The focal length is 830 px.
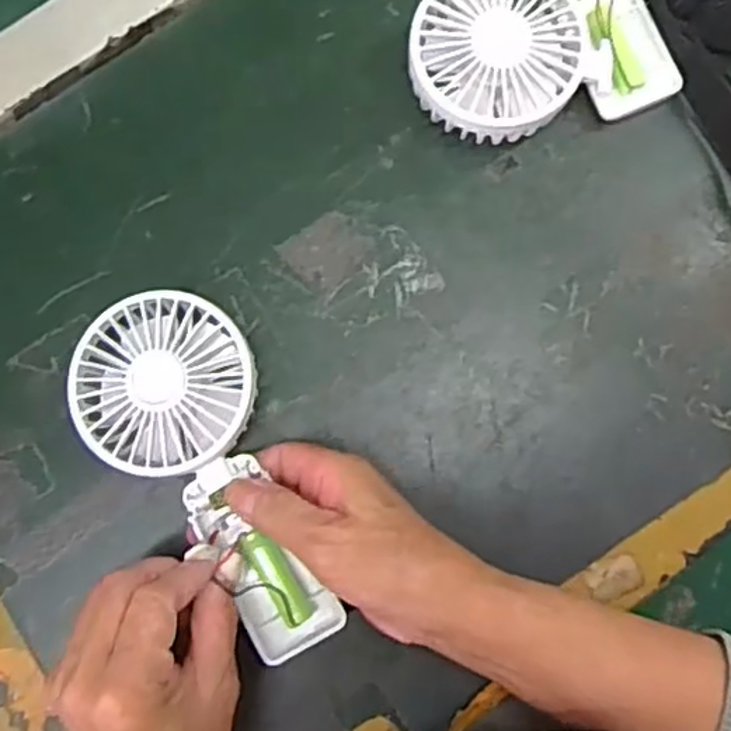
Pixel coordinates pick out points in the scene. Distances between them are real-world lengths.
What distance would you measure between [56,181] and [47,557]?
7.89 inches

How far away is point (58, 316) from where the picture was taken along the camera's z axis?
43.7 centimetres

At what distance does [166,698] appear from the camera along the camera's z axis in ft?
1.091

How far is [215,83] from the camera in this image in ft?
1.501

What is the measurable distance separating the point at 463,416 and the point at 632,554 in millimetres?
108

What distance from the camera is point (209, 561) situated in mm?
378

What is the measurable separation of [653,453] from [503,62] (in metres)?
0.212

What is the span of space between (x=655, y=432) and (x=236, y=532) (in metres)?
0.219

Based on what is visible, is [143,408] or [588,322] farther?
[588,322]

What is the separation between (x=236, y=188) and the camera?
449 millimetres

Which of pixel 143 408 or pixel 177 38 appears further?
pixel 177 38

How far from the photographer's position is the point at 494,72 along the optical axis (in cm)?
40.9

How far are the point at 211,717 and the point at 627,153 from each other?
34.8 centimetres

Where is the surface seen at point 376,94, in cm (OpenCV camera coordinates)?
(0.6, -14.9, 45.1)

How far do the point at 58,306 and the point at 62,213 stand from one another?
51 mm

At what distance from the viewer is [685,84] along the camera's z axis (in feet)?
1.439

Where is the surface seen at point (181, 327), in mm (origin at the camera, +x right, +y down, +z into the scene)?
(-89, -18, 397)

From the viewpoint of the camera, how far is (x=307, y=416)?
0.430 metres

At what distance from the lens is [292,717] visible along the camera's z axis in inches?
16.25

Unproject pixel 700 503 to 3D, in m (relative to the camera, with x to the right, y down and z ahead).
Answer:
(0.170, 0.069, 0.427)
